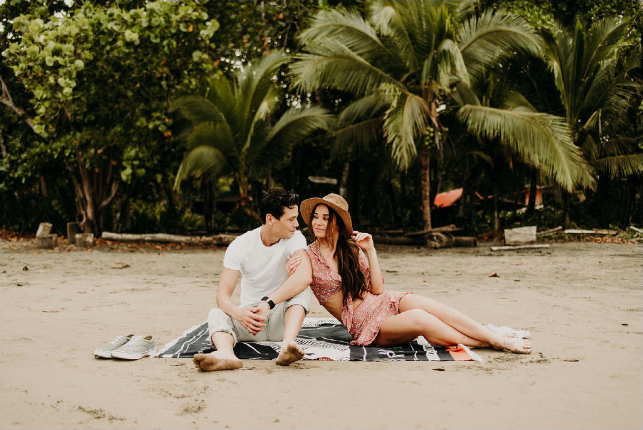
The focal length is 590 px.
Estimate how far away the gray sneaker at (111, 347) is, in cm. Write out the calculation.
Opposite edges: (96, 358), (134, 334)
True size parallel to the image plane ≈ 29.4 cm
Apparent size = √((134 - 96)² + (358 - 334)²) = 45 px
Depth = focal length · true size / apparent size = 590 · 29.4 / 45 = 385.5 cm
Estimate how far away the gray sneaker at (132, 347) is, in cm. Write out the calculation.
Opposite edges: (111, 351), (156, 349)
True size parallel to the image plane ≈ 29.2 cm
Apparent size = √((156 - 111)² + (351 - 349)²) = 45 px
Depth = focal length · true size / apparent size = 590 · 29.2 / 45 = 382.8 cm
